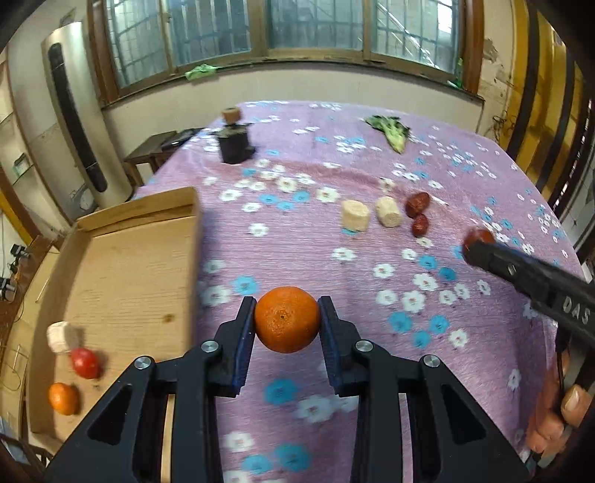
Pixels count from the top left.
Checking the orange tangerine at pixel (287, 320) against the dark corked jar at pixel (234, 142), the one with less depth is the orange tangerine.
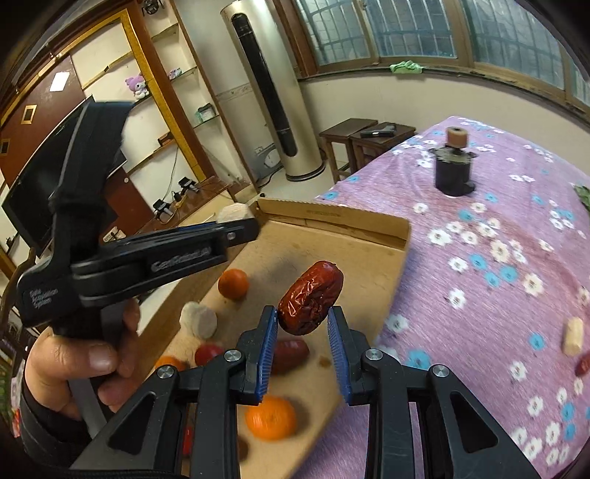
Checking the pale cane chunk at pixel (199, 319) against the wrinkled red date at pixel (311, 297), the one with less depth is the wrinkled red date.
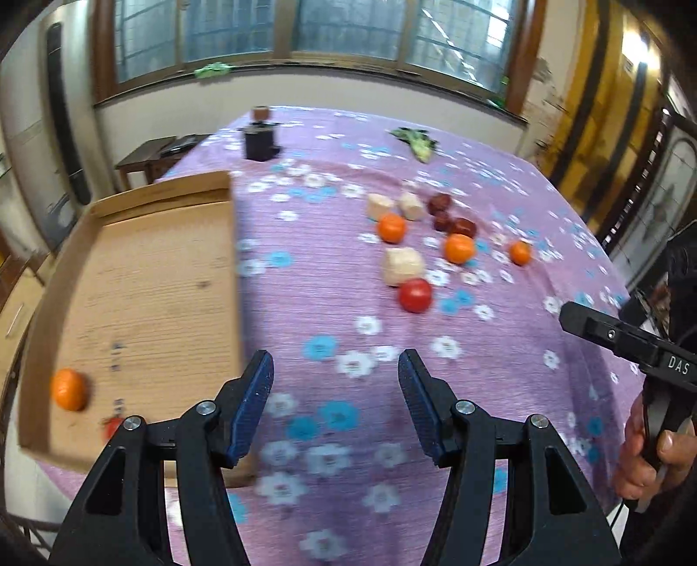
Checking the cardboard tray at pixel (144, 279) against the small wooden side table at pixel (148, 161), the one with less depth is the cardboard tray.
